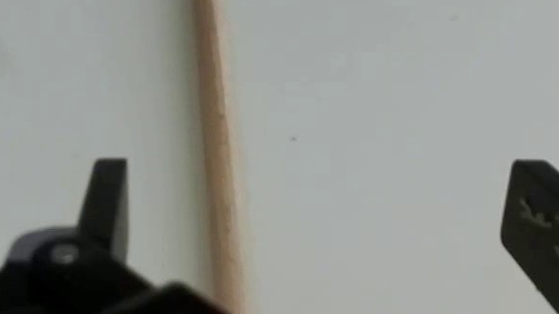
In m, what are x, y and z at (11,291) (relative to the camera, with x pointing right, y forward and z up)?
(-0.043, 0.110, -0.022)

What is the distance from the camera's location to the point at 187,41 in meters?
0.311

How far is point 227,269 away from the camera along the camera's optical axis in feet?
1.145

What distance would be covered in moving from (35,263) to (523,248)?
104mm

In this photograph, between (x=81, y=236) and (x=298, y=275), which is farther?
(x=298, y=275)

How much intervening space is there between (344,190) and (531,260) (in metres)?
0.183

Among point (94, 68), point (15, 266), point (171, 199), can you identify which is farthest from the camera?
point (171, 199)

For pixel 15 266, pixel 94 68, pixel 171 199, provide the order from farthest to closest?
pixel 171 199, pixel 94 68, pixel 15 266

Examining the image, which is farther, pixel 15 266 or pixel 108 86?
pixel 108 86

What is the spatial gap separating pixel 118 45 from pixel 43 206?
9.4cm

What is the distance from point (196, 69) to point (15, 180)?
0.358ft

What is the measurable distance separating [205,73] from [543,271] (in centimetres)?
19.3

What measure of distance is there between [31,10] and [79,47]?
2.8 centimetres

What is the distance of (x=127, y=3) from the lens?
30.5 cm

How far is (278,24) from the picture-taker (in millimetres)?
309

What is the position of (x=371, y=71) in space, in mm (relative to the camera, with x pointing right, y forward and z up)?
(40, 318, 39)

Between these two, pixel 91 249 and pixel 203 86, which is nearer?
pixel 91 249

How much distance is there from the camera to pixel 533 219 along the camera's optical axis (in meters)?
0.156

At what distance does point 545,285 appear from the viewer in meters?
0.153

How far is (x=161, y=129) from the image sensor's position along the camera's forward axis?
327mm

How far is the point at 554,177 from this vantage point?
6.02 inches

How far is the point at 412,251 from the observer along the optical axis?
351mm

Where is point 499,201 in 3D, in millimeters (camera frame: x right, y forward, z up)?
(99, 342, -20)
